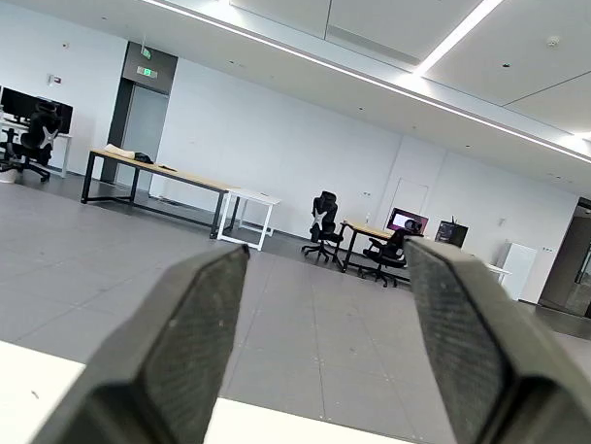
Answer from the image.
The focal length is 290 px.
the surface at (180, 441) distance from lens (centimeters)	5.8
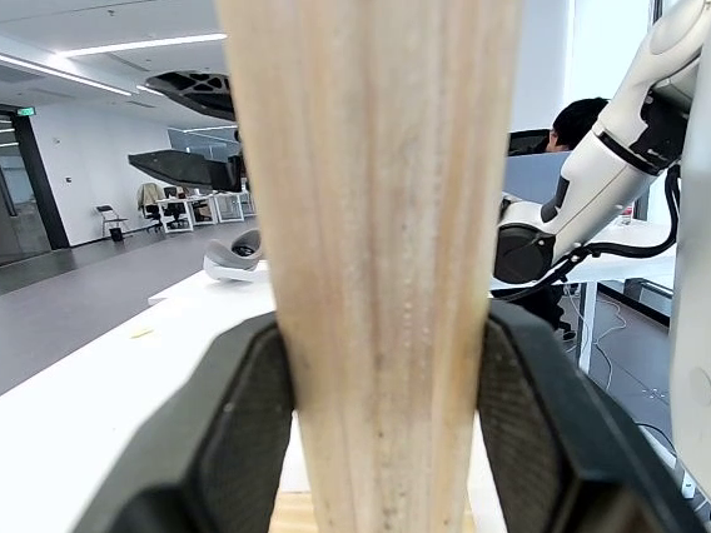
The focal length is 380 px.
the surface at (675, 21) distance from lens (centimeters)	26.1
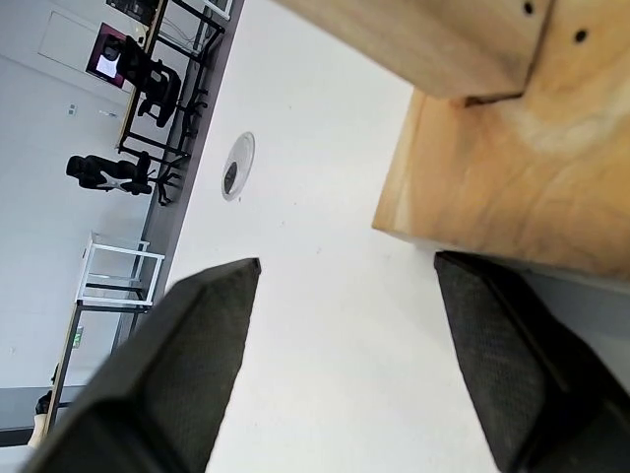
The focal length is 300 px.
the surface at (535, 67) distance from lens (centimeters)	6.7
